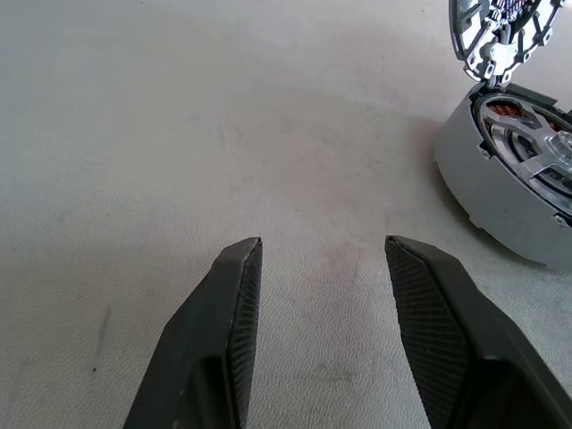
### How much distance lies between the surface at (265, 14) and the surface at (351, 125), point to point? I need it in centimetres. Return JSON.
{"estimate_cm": 9.4}

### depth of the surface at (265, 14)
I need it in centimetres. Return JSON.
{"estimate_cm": 20.4}

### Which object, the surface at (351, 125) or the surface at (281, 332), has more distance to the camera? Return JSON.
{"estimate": "surface at (351, 125)"}

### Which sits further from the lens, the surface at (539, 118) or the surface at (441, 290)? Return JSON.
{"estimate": "surface at (539, 118)"}

